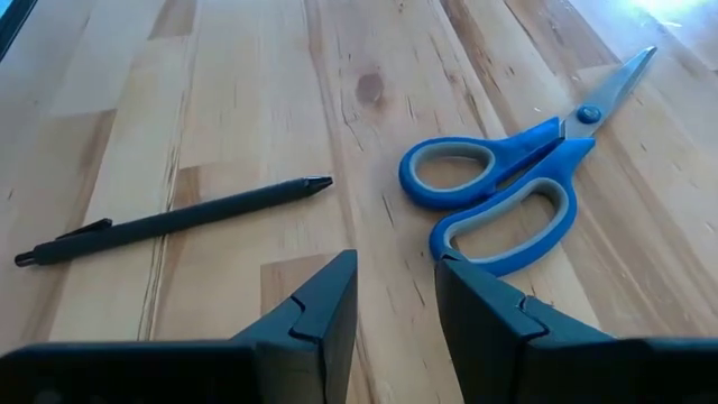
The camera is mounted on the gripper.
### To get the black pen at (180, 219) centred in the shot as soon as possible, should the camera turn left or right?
left

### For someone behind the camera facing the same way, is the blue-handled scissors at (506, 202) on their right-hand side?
yes

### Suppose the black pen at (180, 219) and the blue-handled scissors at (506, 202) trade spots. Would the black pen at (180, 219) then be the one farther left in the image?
no

